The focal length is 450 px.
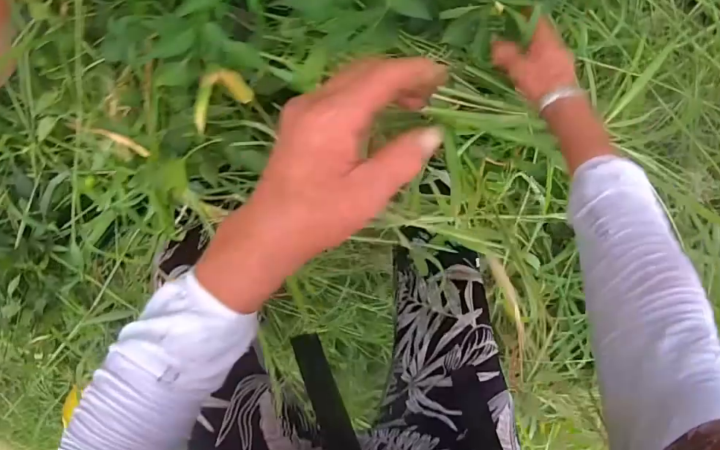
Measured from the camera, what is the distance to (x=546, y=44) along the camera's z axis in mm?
387

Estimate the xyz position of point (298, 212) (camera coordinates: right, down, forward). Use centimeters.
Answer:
(-3.1, -0.6, 22.5)

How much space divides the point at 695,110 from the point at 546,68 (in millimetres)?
320

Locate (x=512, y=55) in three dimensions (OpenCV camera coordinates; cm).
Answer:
(14.7, -16.4, 39.6)

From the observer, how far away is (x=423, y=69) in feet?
0.76

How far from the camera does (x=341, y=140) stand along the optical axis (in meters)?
0.22

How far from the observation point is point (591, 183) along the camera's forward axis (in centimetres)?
31.2

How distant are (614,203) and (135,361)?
34.3 cm

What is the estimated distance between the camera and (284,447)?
445mm

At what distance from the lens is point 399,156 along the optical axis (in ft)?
0.75

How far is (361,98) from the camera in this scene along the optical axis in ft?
0.72

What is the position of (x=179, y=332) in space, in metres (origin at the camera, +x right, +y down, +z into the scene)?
(-0.102, 0.061, 0.234)

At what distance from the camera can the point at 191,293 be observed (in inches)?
9.54

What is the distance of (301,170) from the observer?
0.22 m
